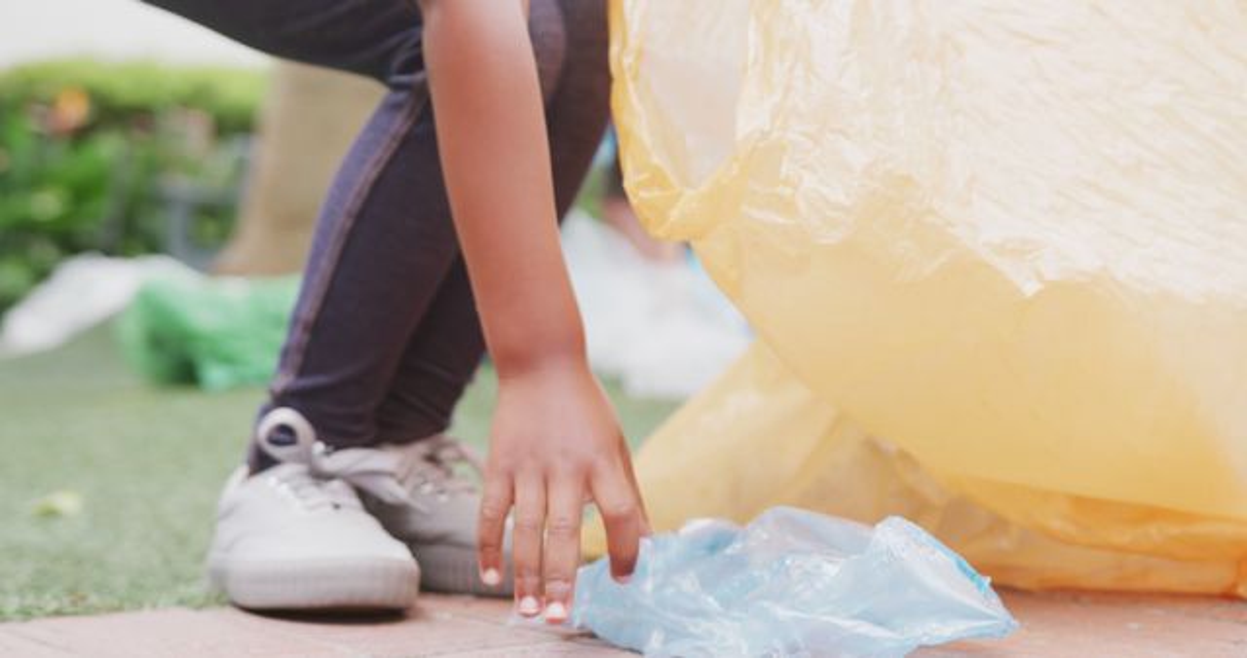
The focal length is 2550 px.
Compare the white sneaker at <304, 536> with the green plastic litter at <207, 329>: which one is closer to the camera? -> white sneaker
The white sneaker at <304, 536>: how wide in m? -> 0.09
